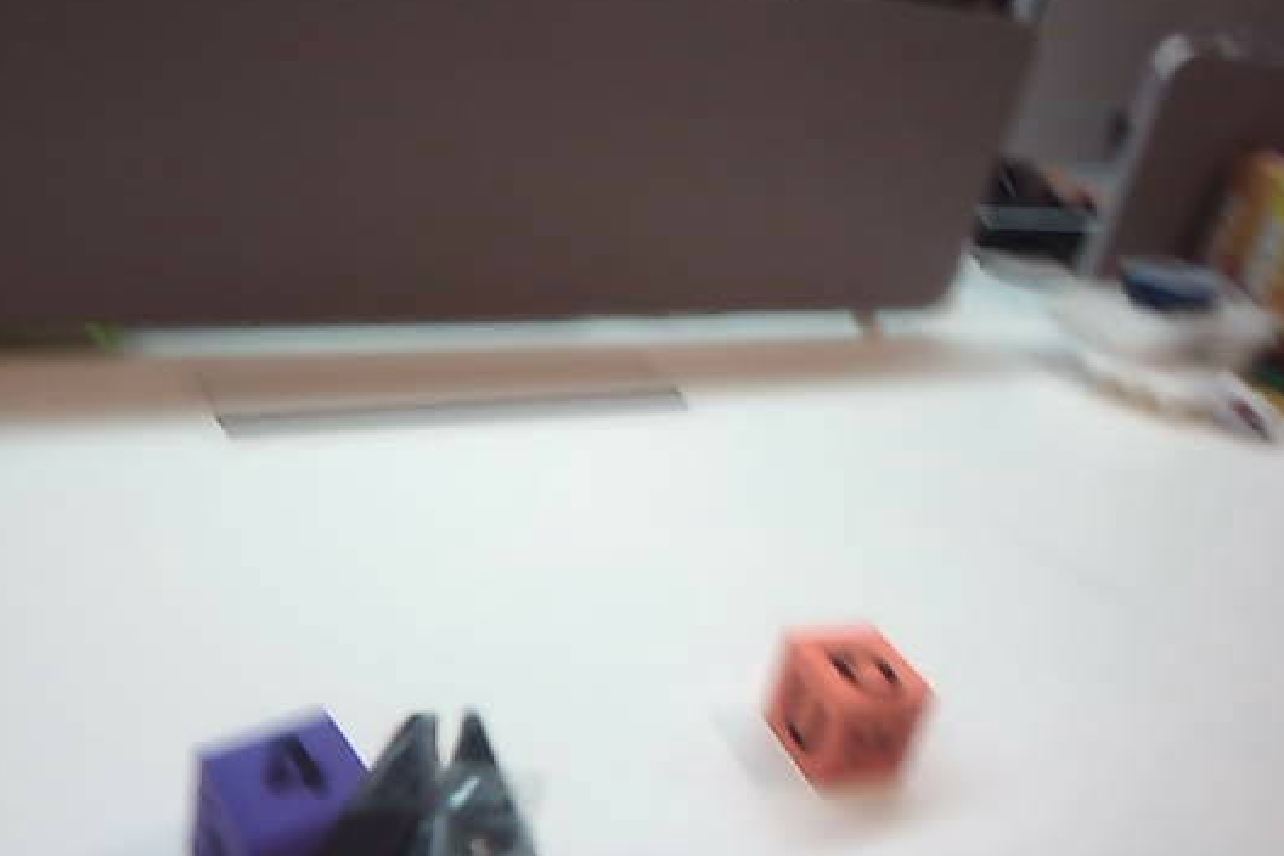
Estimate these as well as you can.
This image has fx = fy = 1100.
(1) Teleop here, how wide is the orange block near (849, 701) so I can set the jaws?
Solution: 3.1 inches, roughly.
